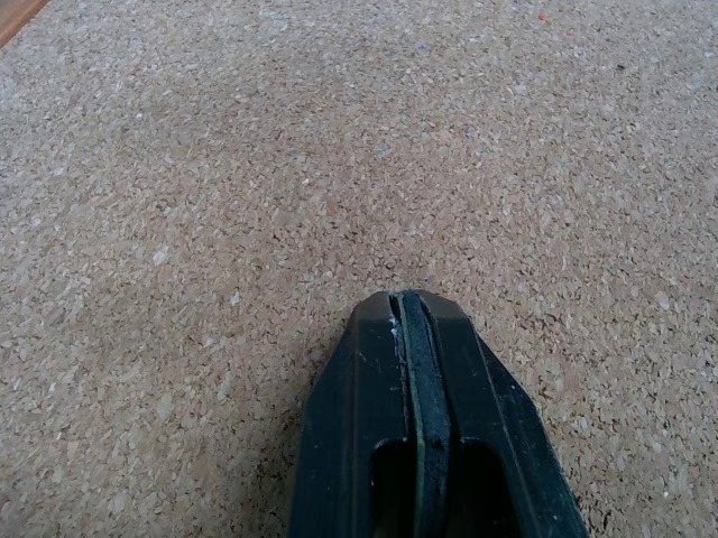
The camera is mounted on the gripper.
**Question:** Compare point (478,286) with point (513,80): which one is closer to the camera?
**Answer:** point (478,286)

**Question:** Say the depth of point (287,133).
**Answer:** 134 millimetres

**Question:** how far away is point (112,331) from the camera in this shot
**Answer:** 105 millimetres

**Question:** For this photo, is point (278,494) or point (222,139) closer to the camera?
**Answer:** point (278,494)

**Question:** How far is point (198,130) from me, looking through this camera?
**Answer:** 135 millimetres

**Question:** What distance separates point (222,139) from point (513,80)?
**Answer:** 96 millimetres

